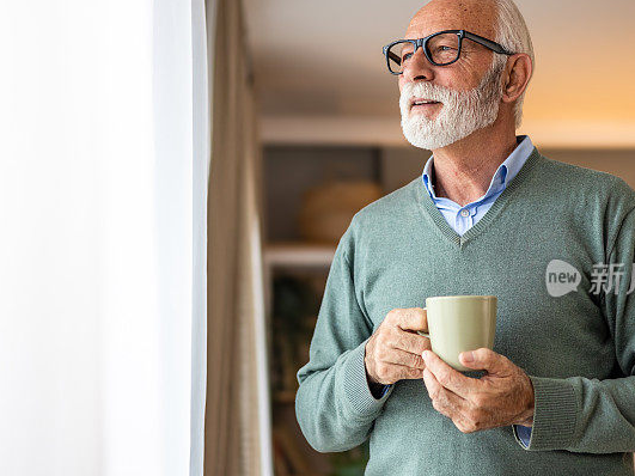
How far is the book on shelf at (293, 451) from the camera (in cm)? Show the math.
Edge pixels: (282, 428), (293, 475)
Physical span ≈ 25.9 cm
Span in the image = √((293 - 282)² + (475 - 428)²) = 48 px
Focal length ≈ 800 px
Distance from the camera = focal length × physical span / span in the image = 800 × 25.9 / 48 = 431.7 cm
